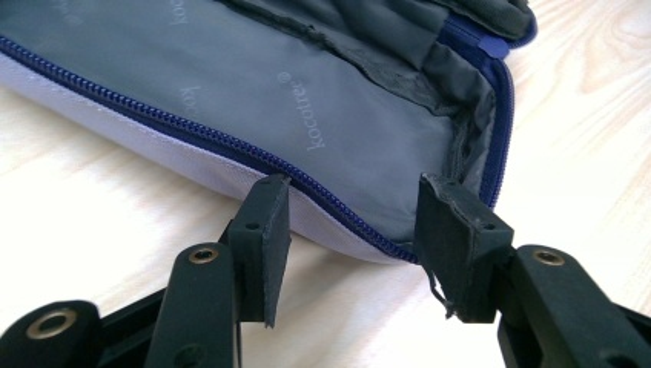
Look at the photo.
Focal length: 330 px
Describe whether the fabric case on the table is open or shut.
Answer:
open
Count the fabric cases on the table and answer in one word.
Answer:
one
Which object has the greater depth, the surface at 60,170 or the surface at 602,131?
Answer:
surface at 602,131
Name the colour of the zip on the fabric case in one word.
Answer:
blue
